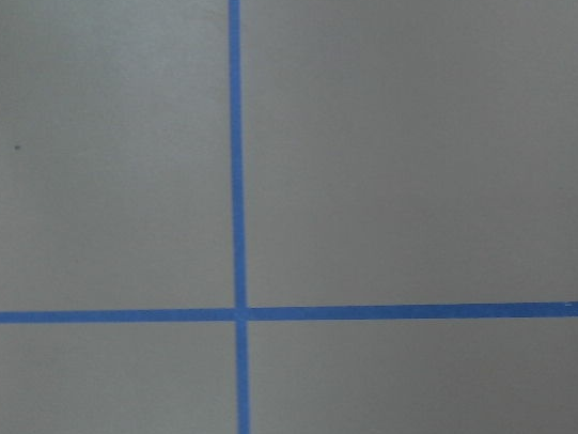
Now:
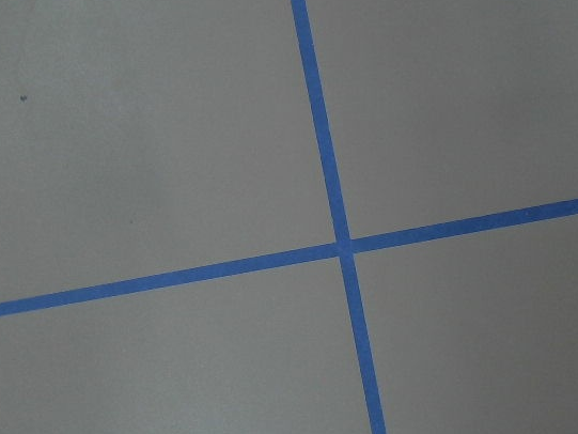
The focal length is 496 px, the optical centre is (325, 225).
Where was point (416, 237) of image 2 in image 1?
[302, 315]
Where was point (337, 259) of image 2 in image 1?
[233, 323]
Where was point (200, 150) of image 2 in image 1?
[139, 210]
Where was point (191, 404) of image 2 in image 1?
[94, 431]
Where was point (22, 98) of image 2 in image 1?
[16, 148]
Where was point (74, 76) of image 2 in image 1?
[56, 135]
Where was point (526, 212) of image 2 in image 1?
[401, 308]
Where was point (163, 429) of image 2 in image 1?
out of view
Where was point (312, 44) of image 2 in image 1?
[241, 134]
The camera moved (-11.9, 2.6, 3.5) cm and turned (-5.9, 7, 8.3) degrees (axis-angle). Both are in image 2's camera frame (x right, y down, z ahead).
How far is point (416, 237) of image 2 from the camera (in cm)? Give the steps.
Match in image 1: (302, 315)
Lens distortion: small
Without the rotation = (302, 315) rotated by (5.9, -7, -8.3) degrees = (251, 271)
Shift in x = 251 − 416 = -165 px
Pixels from centre = 251 − 325 = -74 px
Depth = (focal length × move right − pixels from centre × move ahead) / shift = (496 × (-11.9) − (-74) × 3.5) / (-165) = (-5902.4 − (-259)) / (-165) = -5643.4 / (-165) = 34.2 cm
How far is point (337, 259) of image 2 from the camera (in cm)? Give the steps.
Match in image 1: (233, 323)
Lens distortion: small
Without the rotation = (233, 323) rotated by (5.9, -7, -8.3) degrees = (183, 290)
Shift in x = 183 − 337 = -154 px
Pixels from centre = 183 − 325 = -142 px
Depth = (focal length × move right − pixels from centre × move ahead) / shift = (496 × (-11.9) − (-142) × 3.5) / (-154) = (-5902.4 − (-497)) / (-154) = -5405.4 / (-154) = 35.1 cm
